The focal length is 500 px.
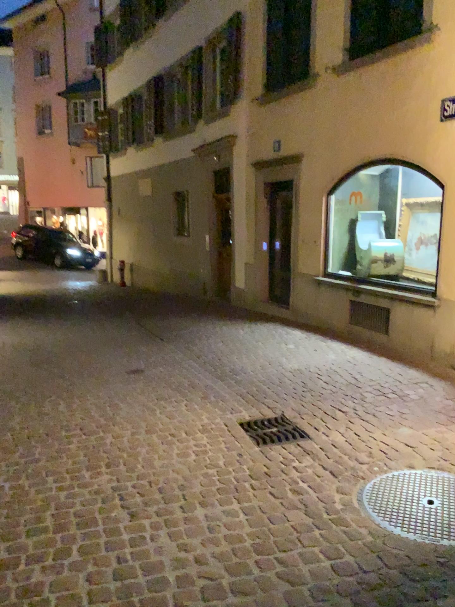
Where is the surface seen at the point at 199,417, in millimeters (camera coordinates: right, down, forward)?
(-208, 913, 3807)

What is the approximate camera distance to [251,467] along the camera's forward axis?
2961mm

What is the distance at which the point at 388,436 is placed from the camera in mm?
3355

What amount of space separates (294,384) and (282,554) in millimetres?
2439

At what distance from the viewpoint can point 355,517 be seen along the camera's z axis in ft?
7.95

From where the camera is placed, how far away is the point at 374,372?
187 inches

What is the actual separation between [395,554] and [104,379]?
317cm

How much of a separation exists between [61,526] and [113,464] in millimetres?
662

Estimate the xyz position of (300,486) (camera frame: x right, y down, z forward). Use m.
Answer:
(0.40, 1.03, 2.73)

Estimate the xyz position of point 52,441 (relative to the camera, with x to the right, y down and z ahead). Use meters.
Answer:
(-1.15, 0.95, 3.30)

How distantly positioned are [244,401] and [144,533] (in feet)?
6.50

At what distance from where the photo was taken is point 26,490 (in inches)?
104

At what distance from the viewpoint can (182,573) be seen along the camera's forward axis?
2.02 metres

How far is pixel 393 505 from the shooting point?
2.53 meters

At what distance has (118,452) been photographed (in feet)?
10.3

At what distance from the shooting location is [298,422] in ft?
12.1
